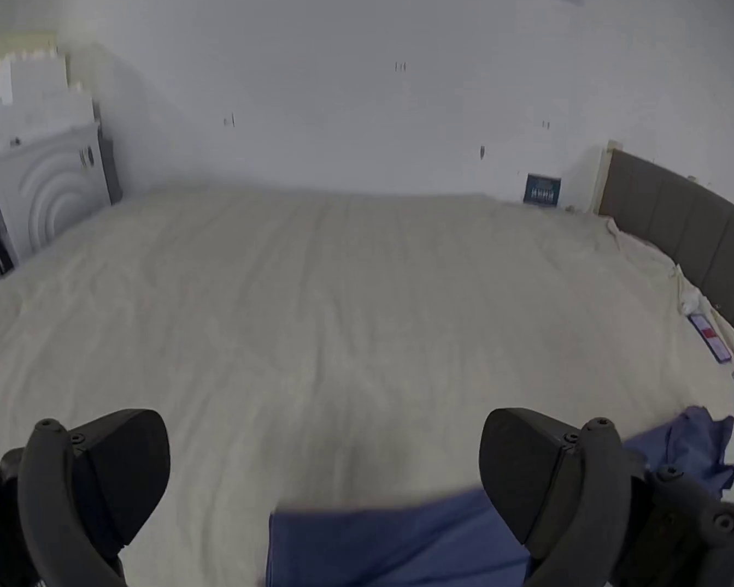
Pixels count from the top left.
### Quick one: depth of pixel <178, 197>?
944 mm

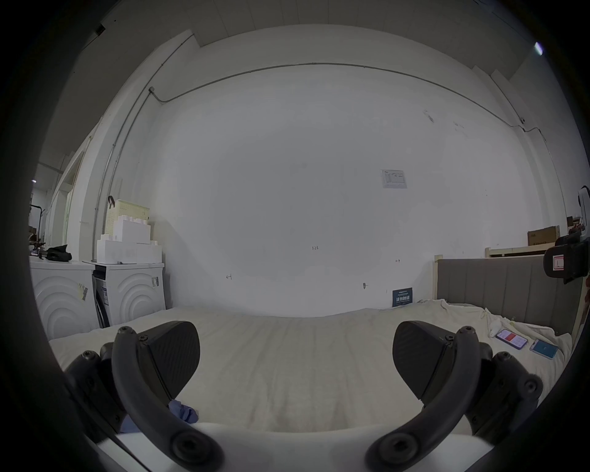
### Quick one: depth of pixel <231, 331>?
799 mm

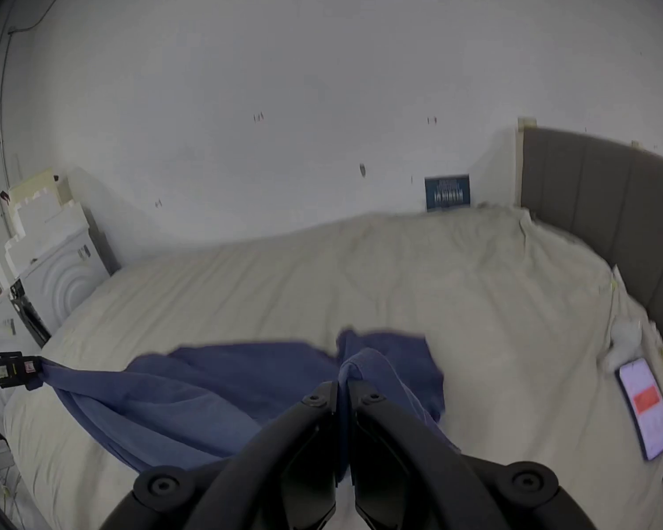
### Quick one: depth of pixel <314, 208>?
966 mm

